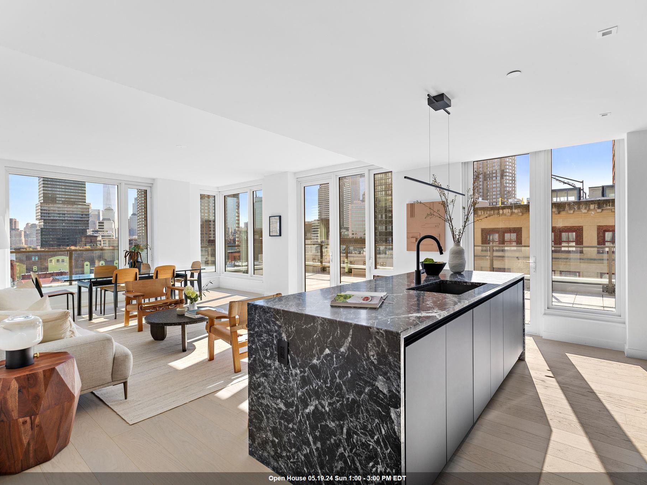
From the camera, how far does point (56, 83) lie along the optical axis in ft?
10.4

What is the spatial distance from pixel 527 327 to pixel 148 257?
760 cm

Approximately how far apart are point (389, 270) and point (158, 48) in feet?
15.9

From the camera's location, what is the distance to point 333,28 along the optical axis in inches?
76.5

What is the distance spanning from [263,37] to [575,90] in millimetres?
2423

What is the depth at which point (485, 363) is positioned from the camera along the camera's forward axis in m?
2.42

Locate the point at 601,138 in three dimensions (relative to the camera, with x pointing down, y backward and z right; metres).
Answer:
(-1.21, -3.86, 3.22)

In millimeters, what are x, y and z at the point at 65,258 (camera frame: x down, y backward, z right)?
(305, -6938, -4977)

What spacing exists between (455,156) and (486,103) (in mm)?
1914

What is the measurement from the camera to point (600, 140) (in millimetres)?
3923

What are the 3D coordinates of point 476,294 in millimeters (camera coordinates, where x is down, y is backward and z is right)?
(349, -2292, 1039)

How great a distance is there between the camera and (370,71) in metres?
2.42

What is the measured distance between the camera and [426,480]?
5.50 ft

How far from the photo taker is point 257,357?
2014mm

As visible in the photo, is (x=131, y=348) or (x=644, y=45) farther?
(x=131, y=348)

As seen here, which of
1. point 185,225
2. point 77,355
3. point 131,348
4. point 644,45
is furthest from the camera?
point 185,225

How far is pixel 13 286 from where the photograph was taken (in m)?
6.37

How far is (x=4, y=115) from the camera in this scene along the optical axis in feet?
13.0

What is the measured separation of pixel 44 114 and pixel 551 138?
569 centimetres

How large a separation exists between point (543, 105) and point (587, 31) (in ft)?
3.71

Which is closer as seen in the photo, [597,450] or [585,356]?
[597,450]

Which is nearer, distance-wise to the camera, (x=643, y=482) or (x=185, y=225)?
(x=643, y=482)

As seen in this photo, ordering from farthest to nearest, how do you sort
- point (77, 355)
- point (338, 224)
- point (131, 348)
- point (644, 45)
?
point (338, 224)
point (131, 348)
point (77, 355)
point (644, 45)
